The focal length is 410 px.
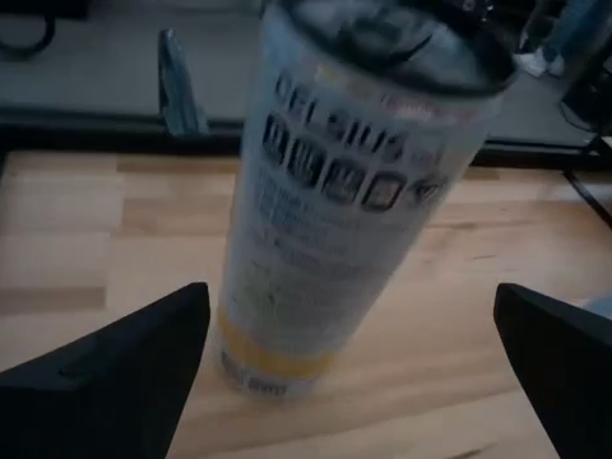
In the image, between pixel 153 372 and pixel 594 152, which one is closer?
pixel 153 372

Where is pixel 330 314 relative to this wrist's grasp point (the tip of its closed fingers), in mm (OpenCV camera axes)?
(-7, 5, 13)

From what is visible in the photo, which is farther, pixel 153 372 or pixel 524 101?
pixel 524 101

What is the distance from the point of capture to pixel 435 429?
187mm

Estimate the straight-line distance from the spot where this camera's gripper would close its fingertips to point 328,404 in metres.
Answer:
0.09

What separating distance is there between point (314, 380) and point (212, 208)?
0.12 meters

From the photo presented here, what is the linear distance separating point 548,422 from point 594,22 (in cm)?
331.6

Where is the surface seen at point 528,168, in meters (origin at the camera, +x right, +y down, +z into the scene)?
(0.200, -0.055, 0.362)

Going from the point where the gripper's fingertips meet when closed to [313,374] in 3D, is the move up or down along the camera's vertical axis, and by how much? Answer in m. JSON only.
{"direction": "down", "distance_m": 0.036}

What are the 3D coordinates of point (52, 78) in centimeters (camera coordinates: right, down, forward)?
(-94.2, -56.3, 156.9)

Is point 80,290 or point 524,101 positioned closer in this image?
point 80,290

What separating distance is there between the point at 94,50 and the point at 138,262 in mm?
1892

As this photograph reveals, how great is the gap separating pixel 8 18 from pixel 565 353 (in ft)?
7.34

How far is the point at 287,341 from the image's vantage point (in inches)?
5.29

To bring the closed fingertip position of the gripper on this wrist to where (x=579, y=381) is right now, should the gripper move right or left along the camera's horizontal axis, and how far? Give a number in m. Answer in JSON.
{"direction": "right", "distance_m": 0.037}

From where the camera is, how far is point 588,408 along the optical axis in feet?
0.24

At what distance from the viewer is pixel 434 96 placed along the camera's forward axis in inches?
2.77

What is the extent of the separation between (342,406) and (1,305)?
5.99 inches

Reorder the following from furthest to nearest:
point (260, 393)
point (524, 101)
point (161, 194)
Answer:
point (524, 101) > point (161, 194) > point (260, 393)

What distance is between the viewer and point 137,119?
0.25 meters

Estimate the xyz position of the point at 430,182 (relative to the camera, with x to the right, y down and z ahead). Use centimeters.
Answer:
(2.6, -1.0, 8.5)

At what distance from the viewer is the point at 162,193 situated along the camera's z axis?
0.783 feet

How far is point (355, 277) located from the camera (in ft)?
0.35

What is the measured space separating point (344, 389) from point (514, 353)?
10.9cm

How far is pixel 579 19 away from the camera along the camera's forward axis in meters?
2.58

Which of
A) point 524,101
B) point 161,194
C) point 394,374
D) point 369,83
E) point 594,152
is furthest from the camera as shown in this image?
point 524,101

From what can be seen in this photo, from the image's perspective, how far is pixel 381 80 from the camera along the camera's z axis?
0.07m
